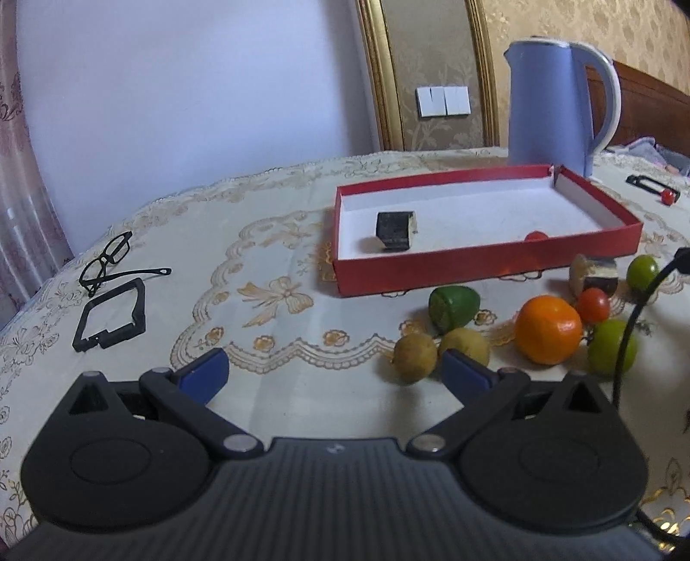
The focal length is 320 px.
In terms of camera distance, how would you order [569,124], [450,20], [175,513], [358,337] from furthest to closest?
[450,20]
[569,124]
[358,337]
[175,513]

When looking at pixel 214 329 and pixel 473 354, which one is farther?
pixel 214 329

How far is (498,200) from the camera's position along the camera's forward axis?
1.173 feet

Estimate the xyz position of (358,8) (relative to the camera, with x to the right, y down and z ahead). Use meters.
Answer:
(0.062, -0.742, 0.677)

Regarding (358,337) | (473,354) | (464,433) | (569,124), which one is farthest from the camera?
(569,124)

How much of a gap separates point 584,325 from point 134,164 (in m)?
1.17

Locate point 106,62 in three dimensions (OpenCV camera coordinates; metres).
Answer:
(-0.763, -0.699, 0.682)

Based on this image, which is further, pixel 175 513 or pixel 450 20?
pixel 450 20

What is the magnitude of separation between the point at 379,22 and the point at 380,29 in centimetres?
2.4

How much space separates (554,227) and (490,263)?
13.9cm

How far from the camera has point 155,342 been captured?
24.3 centimetres

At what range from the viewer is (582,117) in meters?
0.33

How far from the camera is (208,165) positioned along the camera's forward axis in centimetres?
92.6

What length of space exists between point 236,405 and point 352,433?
0.241 ft

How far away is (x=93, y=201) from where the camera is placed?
2.956 feet

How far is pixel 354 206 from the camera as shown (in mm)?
401

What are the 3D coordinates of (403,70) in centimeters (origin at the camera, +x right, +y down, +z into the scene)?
(19.4, -58.3, 78.4)

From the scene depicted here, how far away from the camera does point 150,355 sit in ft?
0.75

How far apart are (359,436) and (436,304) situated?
97 millimetres

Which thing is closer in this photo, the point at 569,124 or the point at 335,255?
the point at 335,255

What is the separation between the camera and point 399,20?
704mm

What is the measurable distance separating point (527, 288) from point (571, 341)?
0.276ft

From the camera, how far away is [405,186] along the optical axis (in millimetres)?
390
